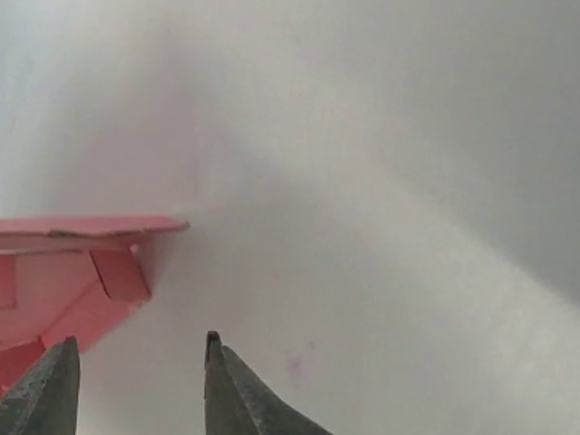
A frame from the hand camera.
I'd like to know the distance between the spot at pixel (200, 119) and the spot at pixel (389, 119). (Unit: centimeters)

approx 7.6 cm

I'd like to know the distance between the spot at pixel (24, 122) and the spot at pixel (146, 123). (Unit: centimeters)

approx 11.8 cm

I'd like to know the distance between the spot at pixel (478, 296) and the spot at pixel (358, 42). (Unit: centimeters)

approx 6.8 cm

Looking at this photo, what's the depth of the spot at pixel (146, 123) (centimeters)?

About 25.5 cm.

